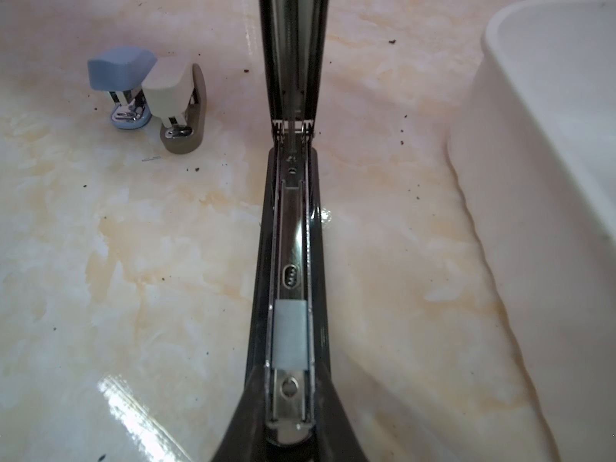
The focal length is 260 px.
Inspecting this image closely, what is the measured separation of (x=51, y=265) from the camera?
0.425 feet

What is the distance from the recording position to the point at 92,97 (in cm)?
19.8

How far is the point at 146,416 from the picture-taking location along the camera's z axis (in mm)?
102

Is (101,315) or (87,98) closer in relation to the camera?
(101,315)

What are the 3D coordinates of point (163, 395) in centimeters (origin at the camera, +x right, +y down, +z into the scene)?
(-6.2, 6.6, 10.6)

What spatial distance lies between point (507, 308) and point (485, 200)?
49 millimetres

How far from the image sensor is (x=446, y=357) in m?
0.12

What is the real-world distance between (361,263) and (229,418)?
90 millimetres

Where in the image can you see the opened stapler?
(289,256)

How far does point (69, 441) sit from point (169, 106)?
15.8 centimetres

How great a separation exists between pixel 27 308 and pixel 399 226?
200 mm

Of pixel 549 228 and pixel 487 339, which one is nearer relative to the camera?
pixel 549 228

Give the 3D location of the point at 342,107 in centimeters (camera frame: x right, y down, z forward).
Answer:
(2.5, -8.9, 20.1)

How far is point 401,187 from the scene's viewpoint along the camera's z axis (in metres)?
0.17

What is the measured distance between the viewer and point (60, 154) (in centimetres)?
16.7

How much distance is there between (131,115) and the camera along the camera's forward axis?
17.9cm

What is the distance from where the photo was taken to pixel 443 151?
0.18 m

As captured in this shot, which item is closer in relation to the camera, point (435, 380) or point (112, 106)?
point (435, 380)
